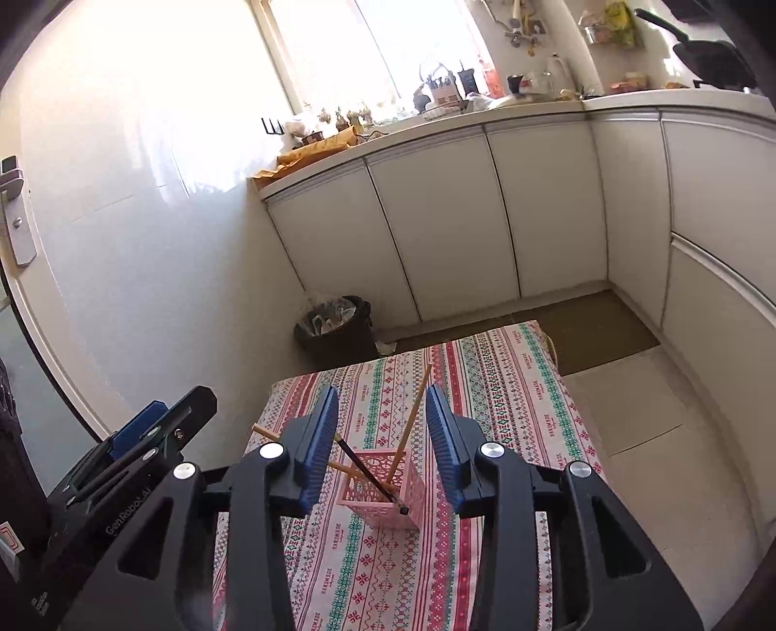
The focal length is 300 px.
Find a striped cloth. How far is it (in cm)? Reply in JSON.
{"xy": [354, 574], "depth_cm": 27.4}
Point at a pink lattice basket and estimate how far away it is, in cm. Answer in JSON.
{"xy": [359, 493], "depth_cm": 31.2}
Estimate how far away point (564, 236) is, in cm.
89.8
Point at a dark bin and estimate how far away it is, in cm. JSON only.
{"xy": [348, 344], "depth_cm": 94.8}
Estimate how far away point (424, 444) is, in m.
0.427
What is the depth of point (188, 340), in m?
0.570
